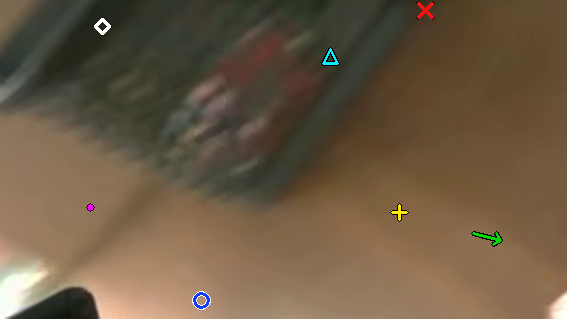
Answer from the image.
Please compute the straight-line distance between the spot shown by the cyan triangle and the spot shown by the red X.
Roughly 122 mm
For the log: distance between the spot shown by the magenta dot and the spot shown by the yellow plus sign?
Roughly 594 mm
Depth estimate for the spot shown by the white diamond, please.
Roughly 607 mm
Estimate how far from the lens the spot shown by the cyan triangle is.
Roughly 728 mm
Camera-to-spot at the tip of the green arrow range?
Roughly 459 mm
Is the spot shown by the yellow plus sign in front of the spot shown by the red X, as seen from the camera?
Yes
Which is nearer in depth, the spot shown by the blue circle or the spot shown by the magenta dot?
The spot shown by the blue circle
